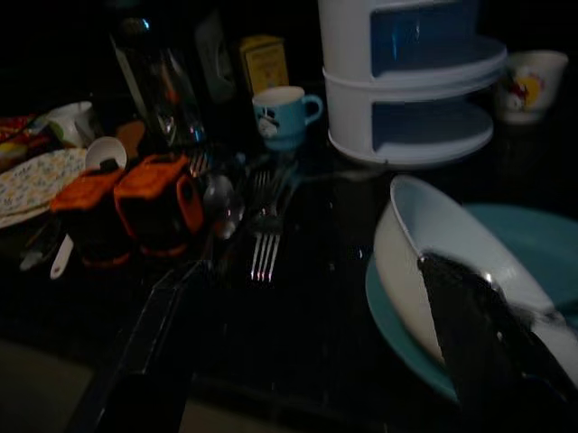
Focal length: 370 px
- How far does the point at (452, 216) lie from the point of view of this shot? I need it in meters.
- From the viewpoint of this photo, the point at (452, 216) is 0.307 meters away.
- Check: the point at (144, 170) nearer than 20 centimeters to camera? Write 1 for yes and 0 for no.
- 0
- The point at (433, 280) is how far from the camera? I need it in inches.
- The camera is separated from the point at (433, 280) by 3.9 inches.
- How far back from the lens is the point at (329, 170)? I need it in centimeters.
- From the lens, the point at (329, 170) is about 52.1 centimeters away.
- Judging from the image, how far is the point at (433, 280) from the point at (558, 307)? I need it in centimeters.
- The distance of the point at (433, 280) from the point at (558, 307) is about 25.7 centimeters.
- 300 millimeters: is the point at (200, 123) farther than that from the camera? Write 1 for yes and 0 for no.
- 1
